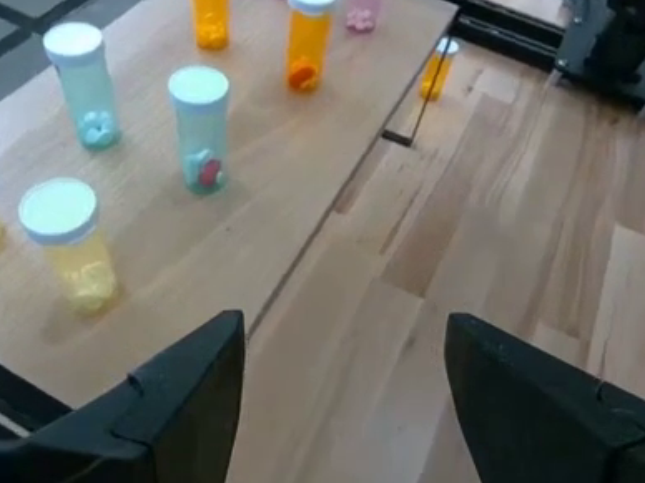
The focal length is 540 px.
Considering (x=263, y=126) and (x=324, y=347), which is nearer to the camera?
(x=263, y=126)

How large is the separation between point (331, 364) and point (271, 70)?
209mm

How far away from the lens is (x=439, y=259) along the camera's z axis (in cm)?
46.0

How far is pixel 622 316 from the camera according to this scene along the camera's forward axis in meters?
0.448

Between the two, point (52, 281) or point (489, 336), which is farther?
point (52, 281)

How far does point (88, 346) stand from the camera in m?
0.224

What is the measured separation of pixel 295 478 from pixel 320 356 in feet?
0.285

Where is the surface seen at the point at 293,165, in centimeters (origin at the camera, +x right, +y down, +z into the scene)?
(-1.6, -4.3, 30.1)

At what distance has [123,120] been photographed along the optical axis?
305 mm

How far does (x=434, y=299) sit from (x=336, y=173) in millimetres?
178

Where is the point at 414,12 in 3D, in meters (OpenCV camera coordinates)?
(0.070, -0.175, 0.414)

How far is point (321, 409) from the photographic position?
371mm

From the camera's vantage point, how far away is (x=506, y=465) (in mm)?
83

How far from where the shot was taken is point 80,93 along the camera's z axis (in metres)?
0.263

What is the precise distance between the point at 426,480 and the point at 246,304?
0.196m

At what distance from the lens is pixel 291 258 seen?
265 mm

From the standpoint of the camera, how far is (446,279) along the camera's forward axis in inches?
17.68

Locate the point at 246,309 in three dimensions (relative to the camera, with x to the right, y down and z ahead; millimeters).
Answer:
(-35, 31, 245)

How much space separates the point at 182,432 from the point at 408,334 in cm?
36.2

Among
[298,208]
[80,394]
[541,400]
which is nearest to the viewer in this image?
[541,400]

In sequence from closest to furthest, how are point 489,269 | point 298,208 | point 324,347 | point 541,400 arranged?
point 541,400 < point 298,208 < point 324,347 < point 489,269

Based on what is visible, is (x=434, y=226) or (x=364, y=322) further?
(x=434, y=226)

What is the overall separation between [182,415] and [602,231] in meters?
0.519
